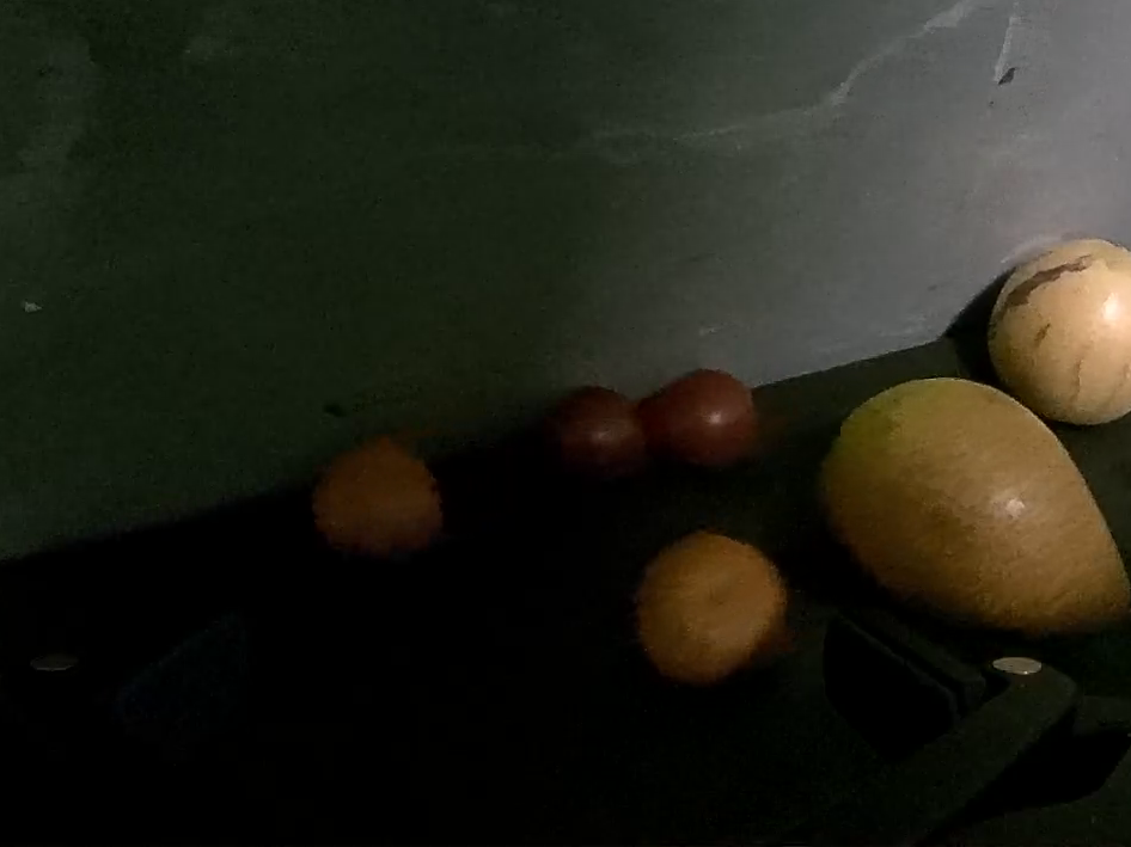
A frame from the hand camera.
Q1. Packing a shelf left to right in the order shown in the photo, does the pale round fruit seen at [1078, 323] go in after or before the tan round fruit seen at [714, 597]?
[A] after [B] before
A1. [A] after

Q2. If you subtract the horizontal image position of the tan round fruit seen at [714, 597] from that of the pale round fruit seen at [1078, 323], measured from the left edge, is the result positive?
[A] yes [B] no
A2. [A] yes

